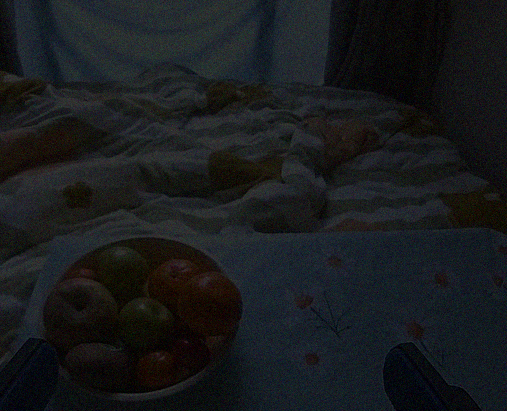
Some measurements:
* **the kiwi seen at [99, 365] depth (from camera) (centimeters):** 28
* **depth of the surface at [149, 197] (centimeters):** 82
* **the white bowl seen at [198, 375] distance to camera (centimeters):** 30
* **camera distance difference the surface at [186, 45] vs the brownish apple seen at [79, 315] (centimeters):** 119
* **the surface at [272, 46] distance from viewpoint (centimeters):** 155
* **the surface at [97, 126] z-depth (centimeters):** 94
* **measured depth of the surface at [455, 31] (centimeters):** 121
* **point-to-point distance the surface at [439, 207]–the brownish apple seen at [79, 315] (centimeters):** 75
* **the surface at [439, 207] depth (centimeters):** 79
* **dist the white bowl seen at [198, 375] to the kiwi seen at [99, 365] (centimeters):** 8
